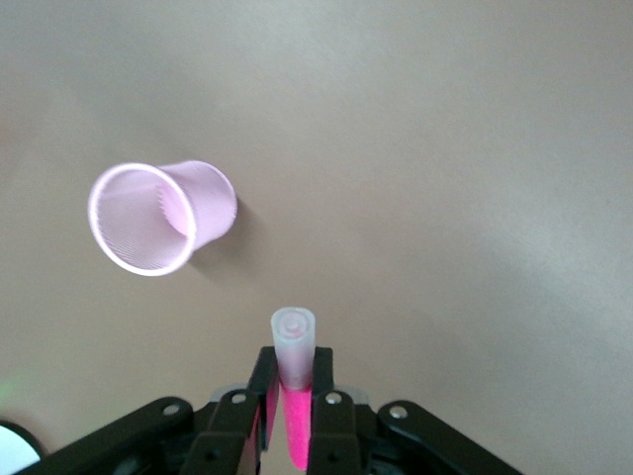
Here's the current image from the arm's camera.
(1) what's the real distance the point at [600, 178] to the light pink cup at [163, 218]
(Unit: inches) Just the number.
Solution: 16.1
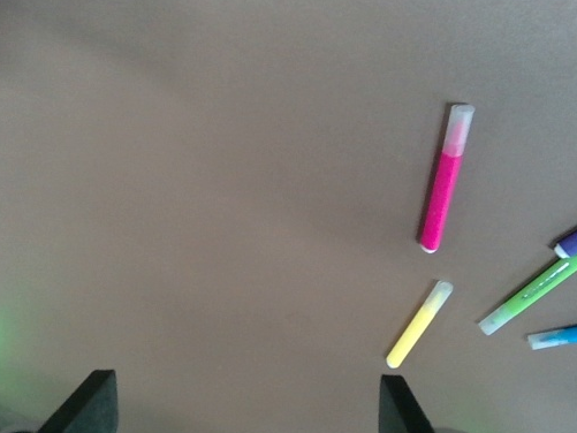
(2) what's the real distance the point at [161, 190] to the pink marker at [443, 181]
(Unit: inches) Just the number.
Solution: 8.9
